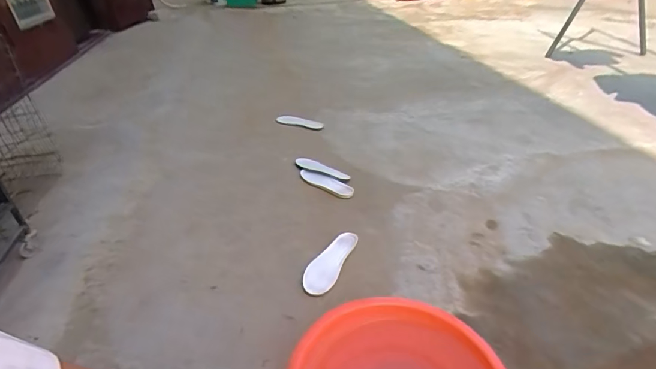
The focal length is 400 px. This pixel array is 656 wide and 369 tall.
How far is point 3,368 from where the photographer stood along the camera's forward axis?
0.558 ft

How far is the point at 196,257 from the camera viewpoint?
1105 mm

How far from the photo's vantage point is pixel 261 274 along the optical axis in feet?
3.257

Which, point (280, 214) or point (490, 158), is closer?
point (280, 214)

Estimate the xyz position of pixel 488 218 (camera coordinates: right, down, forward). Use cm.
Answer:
(46.8, 10.0, 115.3)

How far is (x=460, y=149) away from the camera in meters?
1.518

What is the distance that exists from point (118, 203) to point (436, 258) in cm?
103.6

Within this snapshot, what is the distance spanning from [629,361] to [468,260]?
36.9 centimetres

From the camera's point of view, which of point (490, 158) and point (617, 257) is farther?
point (490, 158)

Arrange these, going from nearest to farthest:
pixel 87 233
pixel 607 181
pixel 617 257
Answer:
1. pixel 617 257
2. pixel 87 233
3. pixel 607 181

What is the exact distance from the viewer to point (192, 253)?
3.667ft

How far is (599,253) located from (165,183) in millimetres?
1386

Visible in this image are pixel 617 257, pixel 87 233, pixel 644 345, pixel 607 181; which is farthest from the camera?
pixel 607 181

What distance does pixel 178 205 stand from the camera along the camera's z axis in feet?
4.484

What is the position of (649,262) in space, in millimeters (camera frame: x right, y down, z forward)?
(833, 201, 1024)

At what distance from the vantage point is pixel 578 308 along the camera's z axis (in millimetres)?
895

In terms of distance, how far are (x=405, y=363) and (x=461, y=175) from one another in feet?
2.623

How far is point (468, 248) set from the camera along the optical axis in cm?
105.4

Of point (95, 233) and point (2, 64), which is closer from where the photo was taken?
point (95, 233)

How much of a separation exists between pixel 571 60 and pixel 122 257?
8.604ft

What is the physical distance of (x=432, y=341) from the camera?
2.373ft

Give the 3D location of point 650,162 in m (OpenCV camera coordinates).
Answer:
(1.202, -0.084, 1.475)

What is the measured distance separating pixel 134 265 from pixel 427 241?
0.817m
